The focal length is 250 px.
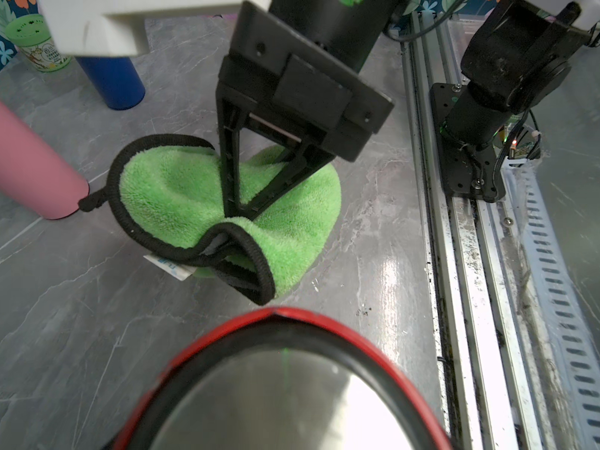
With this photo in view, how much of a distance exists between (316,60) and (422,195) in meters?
0.290

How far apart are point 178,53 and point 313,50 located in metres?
0.508

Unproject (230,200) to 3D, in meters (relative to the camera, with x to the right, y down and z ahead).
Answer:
(-0.041, -0.013, 0.146)

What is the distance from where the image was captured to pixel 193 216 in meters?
0.141

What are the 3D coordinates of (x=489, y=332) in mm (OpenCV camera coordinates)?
(191, 101, 264)

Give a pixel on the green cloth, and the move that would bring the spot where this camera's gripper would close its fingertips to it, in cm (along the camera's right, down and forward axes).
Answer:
(172, 194), offset (-6.9, -6.7, 4.8)

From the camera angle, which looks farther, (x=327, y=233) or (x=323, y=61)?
(x=327, y=233)

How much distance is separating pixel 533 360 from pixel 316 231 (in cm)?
26.4

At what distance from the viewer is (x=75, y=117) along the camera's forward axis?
1.245 feet

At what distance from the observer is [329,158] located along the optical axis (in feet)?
0.421

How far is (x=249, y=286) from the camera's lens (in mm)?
149

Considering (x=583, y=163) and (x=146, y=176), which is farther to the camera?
(x=583, y=163)

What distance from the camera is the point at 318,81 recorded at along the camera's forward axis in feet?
0.286

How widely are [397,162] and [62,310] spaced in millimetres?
433

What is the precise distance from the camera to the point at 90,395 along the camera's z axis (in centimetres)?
22.3

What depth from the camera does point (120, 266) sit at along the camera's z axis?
0.277 metres

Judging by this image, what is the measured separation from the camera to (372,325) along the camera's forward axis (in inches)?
10.31

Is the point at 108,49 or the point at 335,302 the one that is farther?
the point at 335,302
